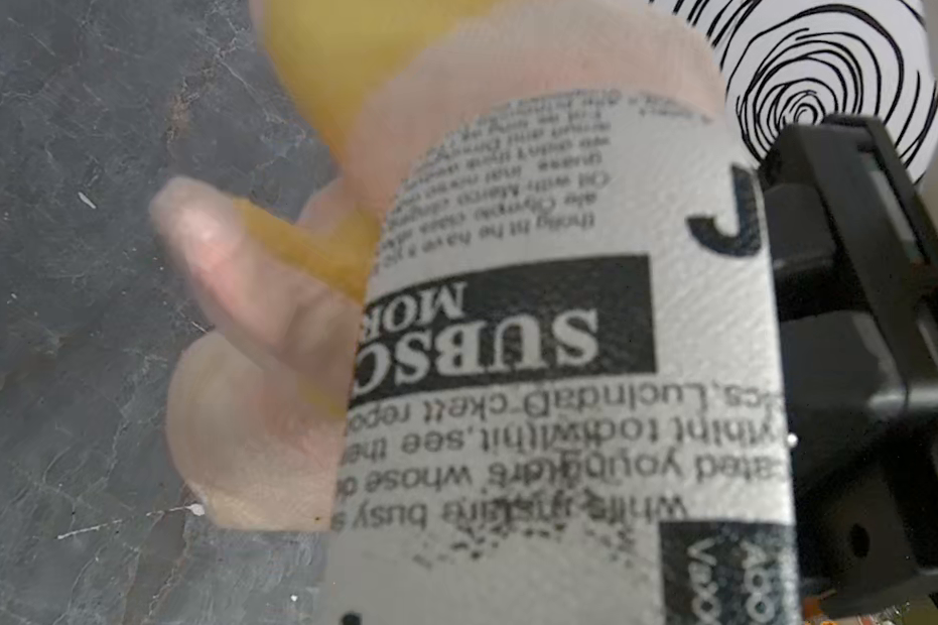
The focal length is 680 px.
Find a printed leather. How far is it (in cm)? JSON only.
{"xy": [550, 523], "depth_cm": 8.0}
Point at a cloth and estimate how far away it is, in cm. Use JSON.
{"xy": [403, 31], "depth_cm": 12.7}
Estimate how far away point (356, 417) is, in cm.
9.3
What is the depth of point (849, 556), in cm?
14.9
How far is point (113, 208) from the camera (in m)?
0.336
